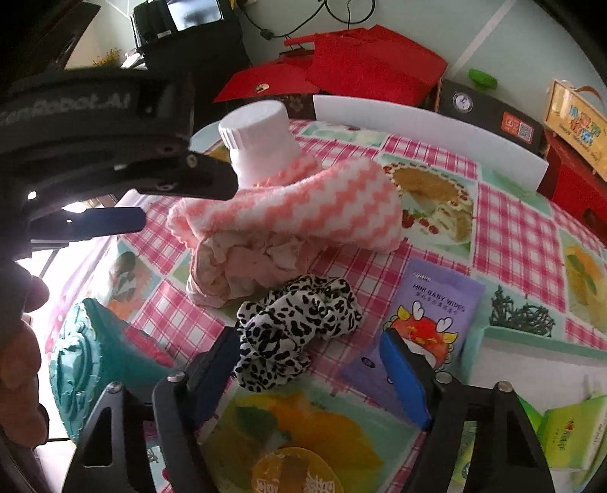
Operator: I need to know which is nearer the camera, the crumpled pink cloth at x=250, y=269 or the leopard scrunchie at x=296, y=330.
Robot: the leopard scrunchie
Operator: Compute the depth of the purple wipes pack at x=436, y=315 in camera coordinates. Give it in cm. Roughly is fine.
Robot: 13 centimetres
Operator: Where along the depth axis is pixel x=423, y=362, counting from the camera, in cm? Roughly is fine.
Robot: 8 centimetres
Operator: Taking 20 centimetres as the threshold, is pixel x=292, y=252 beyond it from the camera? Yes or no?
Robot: no
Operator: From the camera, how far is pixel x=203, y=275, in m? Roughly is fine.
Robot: 0.13 metres
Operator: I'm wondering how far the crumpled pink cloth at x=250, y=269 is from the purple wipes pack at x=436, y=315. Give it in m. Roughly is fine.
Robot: 0.12 metres
